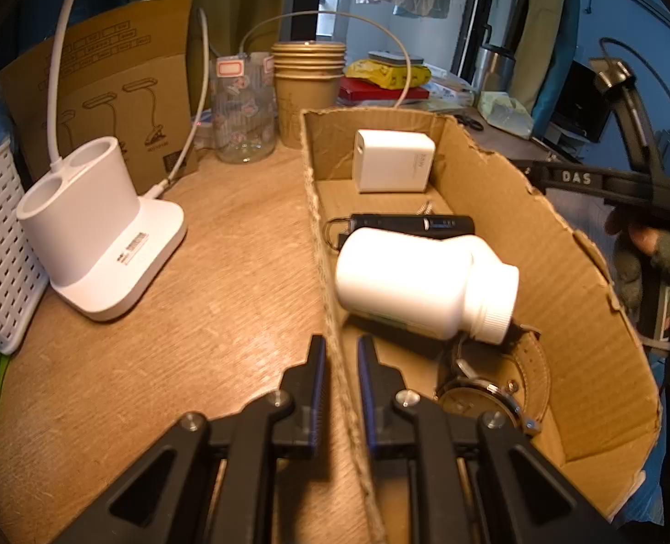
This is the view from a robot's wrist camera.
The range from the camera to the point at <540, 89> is 27 inches.
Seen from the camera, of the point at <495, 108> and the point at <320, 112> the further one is the point at <495, 108>.
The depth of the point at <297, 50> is 7 inches.
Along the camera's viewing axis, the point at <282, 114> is 10 inches out.
